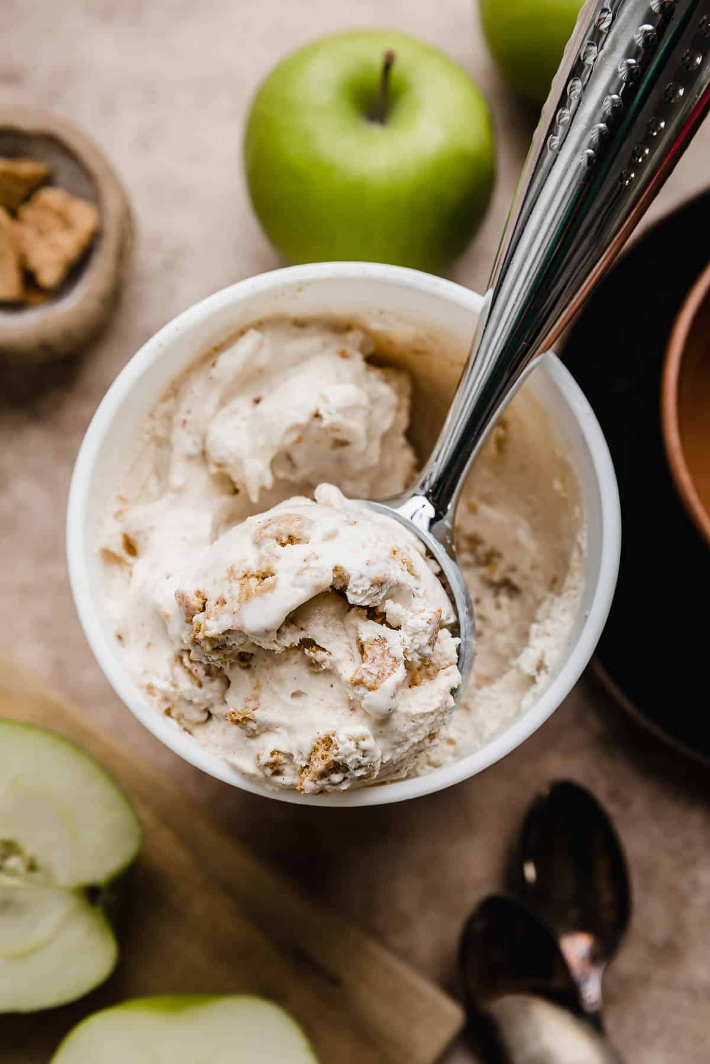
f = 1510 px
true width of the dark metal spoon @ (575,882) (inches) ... 1.2
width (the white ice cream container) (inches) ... 5.1
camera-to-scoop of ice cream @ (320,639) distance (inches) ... 13.3
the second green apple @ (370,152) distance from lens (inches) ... 15.9
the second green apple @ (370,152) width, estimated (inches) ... 2.7
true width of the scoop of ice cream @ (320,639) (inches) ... 2.1
